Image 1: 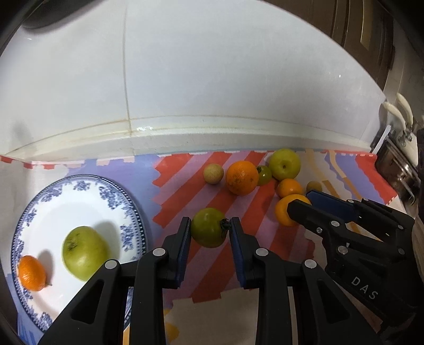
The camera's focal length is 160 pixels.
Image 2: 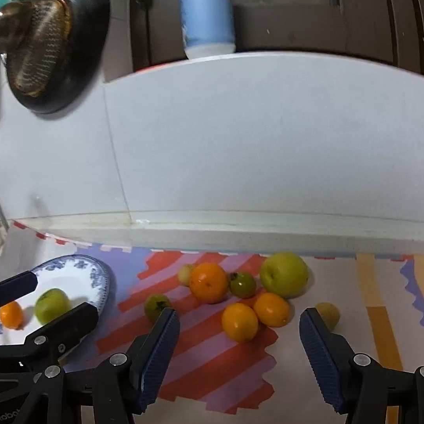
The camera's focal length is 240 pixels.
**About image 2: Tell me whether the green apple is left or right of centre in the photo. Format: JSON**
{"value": "right"}

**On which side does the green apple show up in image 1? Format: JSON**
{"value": "left"}

